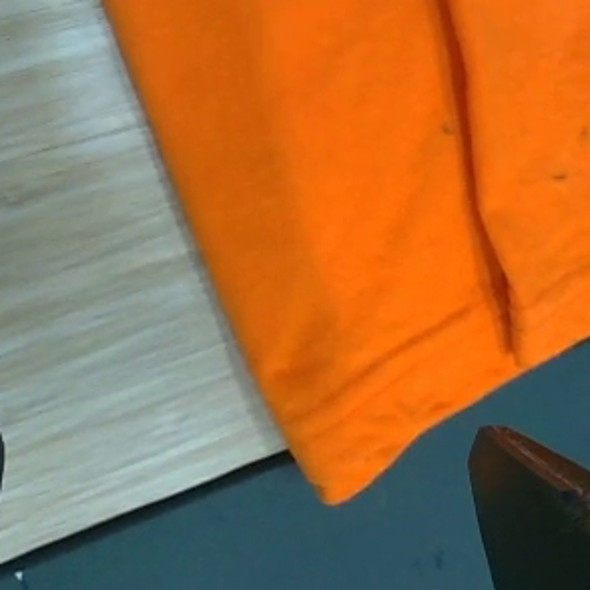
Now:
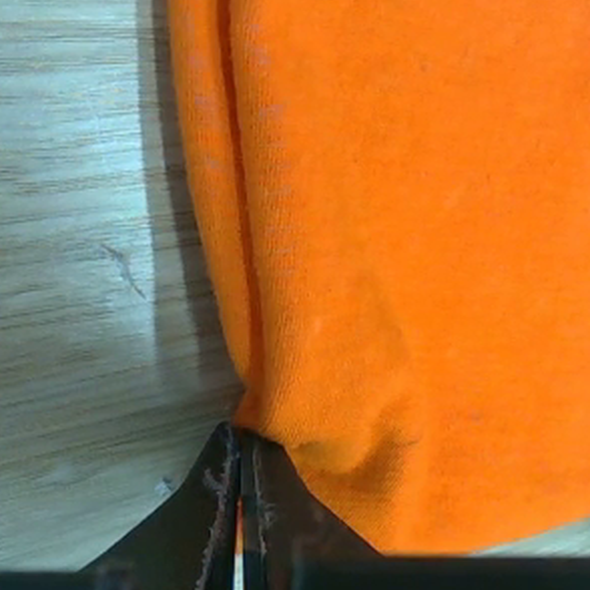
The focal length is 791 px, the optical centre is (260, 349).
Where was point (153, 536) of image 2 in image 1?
on the gripper
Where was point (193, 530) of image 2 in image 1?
on the gripper
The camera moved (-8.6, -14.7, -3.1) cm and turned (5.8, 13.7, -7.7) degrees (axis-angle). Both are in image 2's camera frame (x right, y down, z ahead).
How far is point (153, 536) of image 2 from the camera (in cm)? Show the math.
Same point in image 1: it moves with the camera, so can't triangulate
Depth by eye ~ 9.2 cm
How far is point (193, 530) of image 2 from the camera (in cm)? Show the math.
Same point in image 1: it moves with the camera, so can't triangulate
Depth by eye ~ 9.4 cm
